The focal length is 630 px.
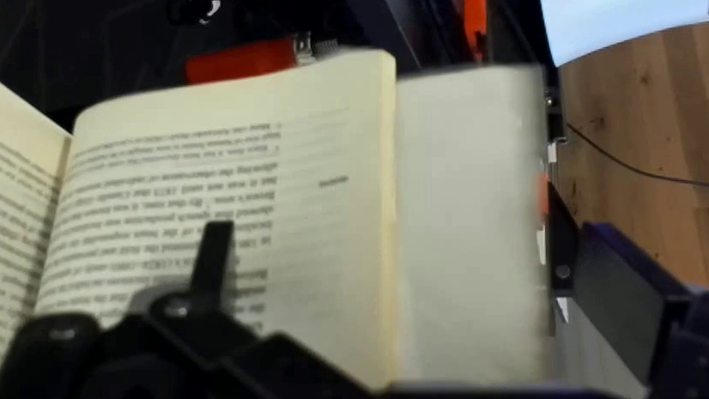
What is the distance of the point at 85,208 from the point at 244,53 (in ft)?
0.690

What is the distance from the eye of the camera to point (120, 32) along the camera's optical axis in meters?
1.370

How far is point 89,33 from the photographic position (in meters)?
1.281

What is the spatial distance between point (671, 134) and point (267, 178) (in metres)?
2.481

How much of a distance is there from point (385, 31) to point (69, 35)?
1167 millimetres

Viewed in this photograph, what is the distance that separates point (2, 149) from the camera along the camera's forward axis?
7.54 inches

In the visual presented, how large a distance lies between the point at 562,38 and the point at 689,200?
2.057 meters

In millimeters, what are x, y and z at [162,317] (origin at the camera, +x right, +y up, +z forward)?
(-34, -21, 109)

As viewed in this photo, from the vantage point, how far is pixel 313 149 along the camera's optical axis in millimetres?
186

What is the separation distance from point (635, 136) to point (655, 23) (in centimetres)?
214.5

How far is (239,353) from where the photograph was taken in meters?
0.095

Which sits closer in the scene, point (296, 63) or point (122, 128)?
point (122, 128)

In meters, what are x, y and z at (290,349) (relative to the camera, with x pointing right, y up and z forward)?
(-0.010, -0.023, 0.096)

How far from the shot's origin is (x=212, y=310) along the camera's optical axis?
0.114 metres

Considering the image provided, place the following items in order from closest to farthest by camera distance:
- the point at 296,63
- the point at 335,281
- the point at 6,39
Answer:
the point at 335,281, the point at 296,63, the point at 6,39

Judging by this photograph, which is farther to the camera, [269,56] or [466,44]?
[269,56]

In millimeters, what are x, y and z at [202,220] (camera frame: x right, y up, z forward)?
(-45, -6, 182)

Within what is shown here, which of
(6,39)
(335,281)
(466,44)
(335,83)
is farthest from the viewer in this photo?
(6,39)

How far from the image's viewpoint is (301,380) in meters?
0.090

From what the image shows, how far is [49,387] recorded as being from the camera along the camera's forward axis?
0.090 m

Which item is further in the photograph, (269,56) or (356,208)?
(269,56)

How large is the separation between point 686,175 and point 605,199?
0.262 m

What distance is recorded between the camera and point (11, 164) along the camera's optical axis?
7.64 inches
